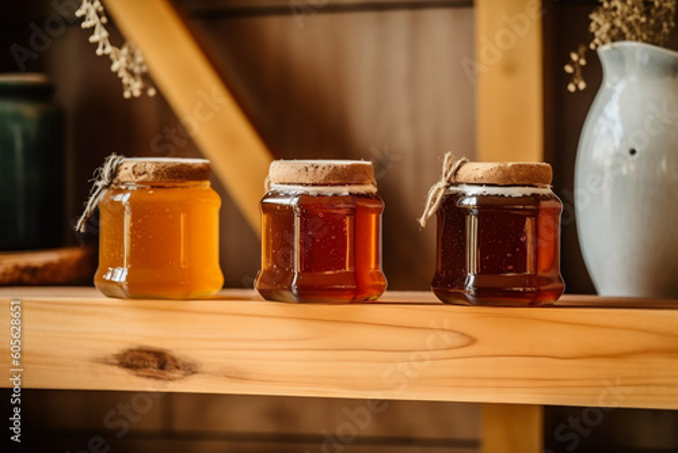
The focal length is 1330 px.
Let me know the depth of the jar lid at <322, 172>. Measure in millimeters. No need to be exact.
826 millimeters
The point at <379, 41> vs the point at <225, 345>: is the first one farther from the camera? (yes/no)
Yes
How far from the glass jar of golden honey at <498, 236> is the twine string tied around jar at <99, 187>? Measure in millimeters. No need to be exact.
269 millimeters
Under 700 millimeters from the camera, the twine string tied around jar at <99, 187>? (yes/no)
No
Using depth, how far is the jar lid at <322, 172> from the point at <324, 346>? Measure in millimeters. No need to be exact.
108 millimeters
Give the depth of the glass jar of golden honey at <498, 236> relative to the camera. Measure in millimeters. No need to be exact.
813 millimeters
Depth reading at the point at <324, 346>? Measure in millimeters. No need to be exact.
825 millimeters
